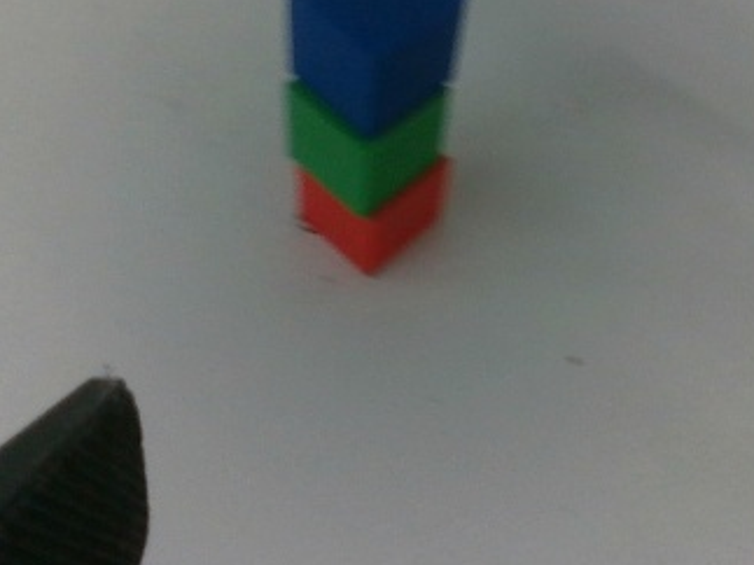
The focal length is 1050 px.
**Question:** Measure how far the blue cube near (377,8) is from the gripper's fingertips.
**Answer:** Straight-line range from the fingertips to the blue cube near (377,8): 29.0 cm.

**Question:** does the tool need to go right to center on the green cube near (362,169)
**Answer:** No.

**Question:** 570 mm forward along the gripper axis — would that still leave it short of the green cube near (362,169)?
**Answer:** No.

